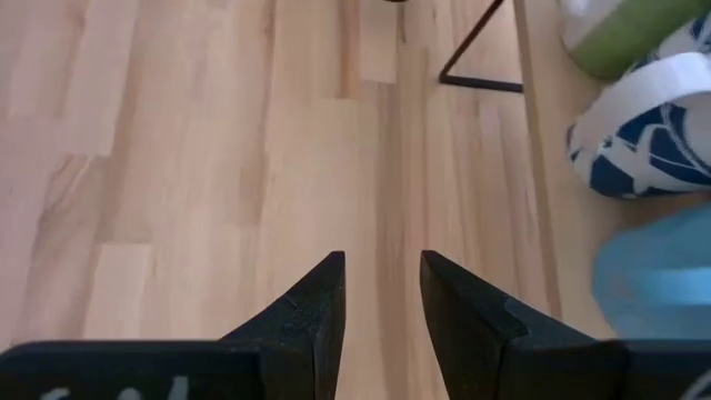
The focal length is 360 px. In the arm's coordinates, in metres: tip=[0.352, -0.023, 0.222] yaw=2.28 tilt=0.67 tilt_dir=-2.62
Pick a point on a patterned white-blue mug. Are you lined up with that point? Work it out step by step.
Patterned white-blue mug: at (640, 135)
Going straight down, the gripper lands at: (326, 296)
Gap right in the image ≈ 0.136 m
Gap up in the image ≈ 0.070 m
Image right, in the arm's axes = (cos(yaw), sin(yaw)) = (cos(2.28), sin(2.28)) = (-0.651, 0.759)
Image up, in the arm's axes = (-sin(yaw), cos(yaw)) = (-0.759, -0.651)
Move = gap right × image right + gap up × image up = 0.136 × (-0.651, 0.759) + 0.070 × (-0.759, -0.651) = (-0.142, 0.058) m
Target = tip + move = (0.352, -0.023) + (-0.142, 0.058) = (0.210, 0.035) m
Distance to move = √((-0.142)² + 0.058²) = 0.153 m
Lined up (within 0.02 m)? 0.153 ≥ 0.02, so no
